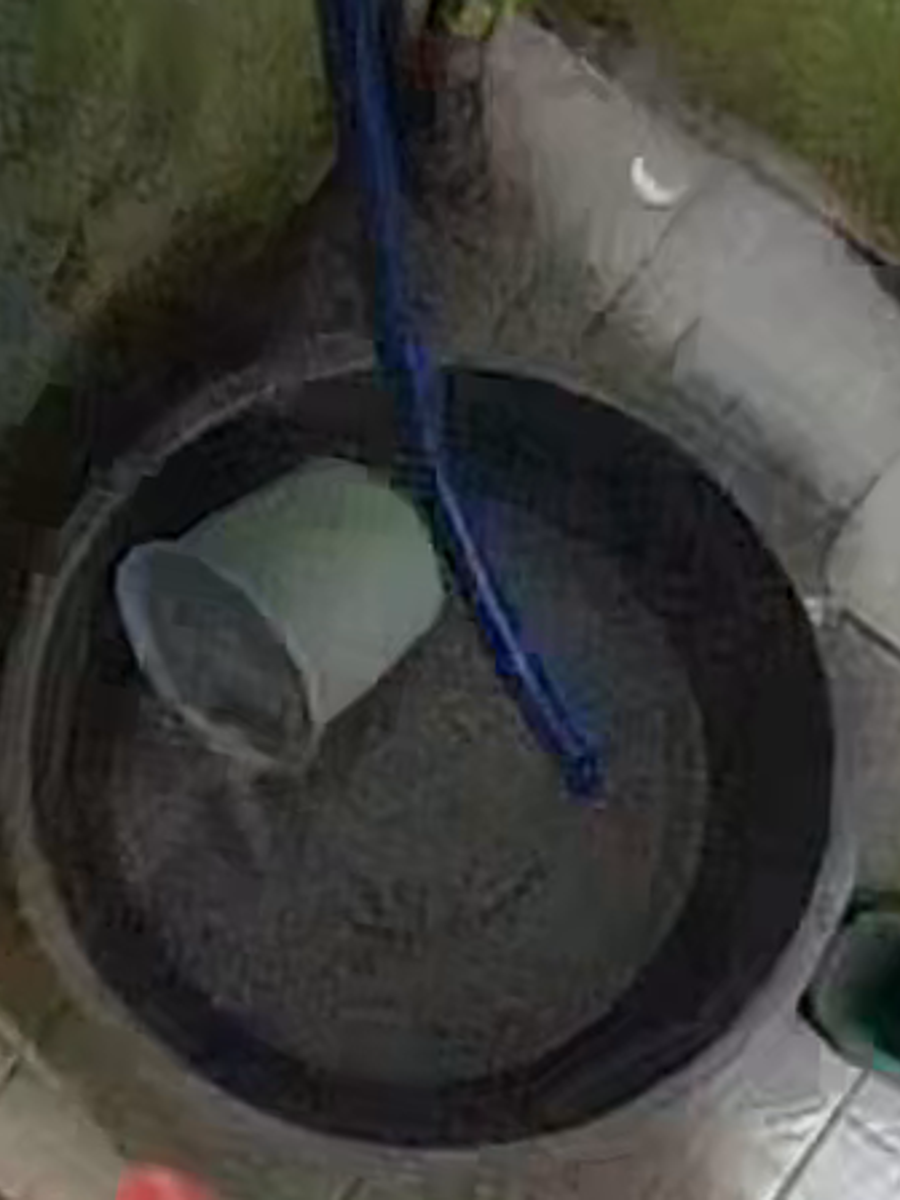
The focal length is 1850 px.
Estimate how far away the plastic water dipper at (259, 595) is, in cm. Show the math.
Edge pixels: (151, 691), (436, 549)
True size ~ 16.8 cm
Apparent size = sqrt((436 - 151)**2 + (691 - 549)**2) = 318 px
Distance from the camera = focal length * true size / apparent size = 1850 * 16.8 / 318 = 97.7 cm
